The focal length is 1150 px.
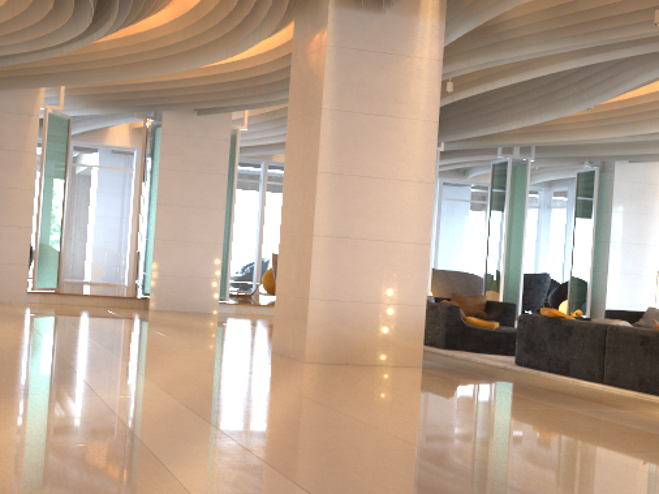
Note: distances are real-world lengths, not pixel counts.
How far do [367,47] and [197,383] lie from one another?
4327 millimetres

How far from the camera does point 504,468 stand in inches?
226

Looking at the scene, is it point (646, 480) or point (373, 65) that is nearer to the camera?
point (646, 480)

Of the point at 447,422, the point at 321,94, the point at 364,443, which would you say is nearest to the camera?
the point at 364,443

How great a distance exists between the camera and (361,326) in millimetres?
11491

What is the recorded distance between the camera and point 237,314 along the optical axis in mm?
20914

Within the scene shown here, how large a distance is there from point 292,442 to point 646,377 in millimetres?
5092

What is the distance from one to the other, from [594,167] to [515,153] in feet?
5.90

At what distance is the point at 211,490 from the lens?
4693 mm

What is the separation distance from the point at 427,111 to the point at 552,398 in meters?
3.55

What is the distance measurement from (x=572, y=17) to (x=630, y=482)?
7526 millimetres

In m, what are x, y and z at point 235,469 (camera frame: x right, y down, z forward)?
(-0.42, 1.00, 5.20)

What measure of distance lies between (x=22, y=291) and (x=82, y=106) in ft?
12.2

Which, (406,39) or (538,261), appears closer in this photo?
(406,39)

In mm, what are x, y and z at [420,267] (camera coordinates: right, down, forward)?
(918, 212, 11689)

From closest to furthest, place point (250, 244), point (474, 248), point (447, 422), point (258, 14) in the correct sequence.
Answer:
point (447, 422)
point (258, 14)
point (250, 244)
point (474, 248)

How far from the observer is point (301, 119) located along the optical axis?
39.5ft

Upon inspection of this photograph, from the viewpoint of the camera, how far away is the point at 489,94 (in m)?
18.6

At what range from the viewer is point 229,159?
21.6 m

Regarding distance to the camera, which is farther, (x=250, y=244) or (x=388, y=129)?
(x=250, y=244)

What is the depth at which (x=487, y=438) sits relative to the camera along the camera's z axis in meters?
6.77

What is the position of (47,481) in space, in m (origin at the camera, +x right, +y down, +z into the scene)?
(-1.13, 0.94, 4.66)

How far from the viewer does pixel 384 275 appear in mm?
11569
